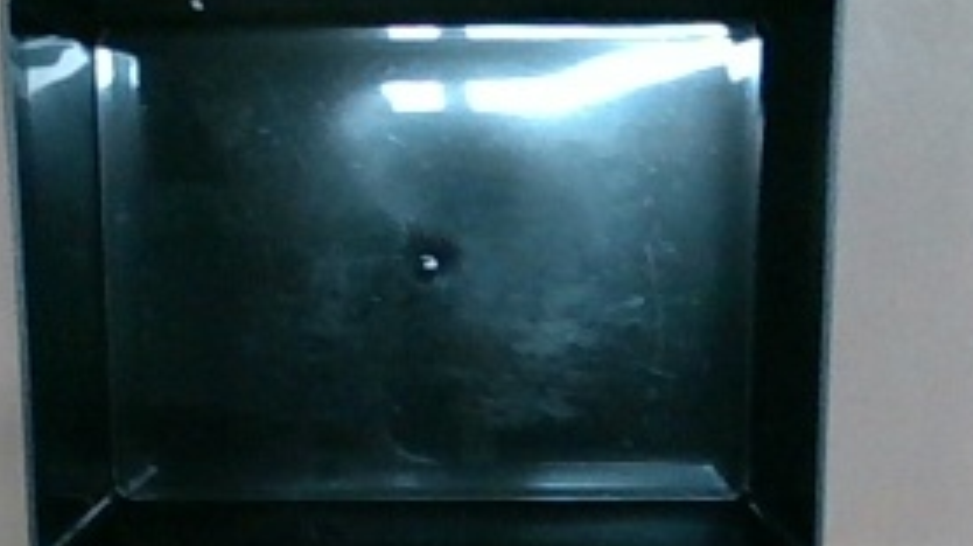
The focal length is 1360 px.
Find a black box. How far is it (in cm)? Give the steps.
Location: (78, 267)
Endpoints: (19, 271), (824, 271)
Span in pixels = 824 − 19 = 805 px
Physical span ≈ 33.4 cm
Distance = focal length × physical span ÷ span in pixels = 1360 × 33.4 ÷ 805 = 56.4 cm
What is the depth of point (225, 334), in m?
0.633
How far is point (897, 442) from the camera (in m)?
0.628
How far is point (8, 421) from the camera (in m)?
0.647
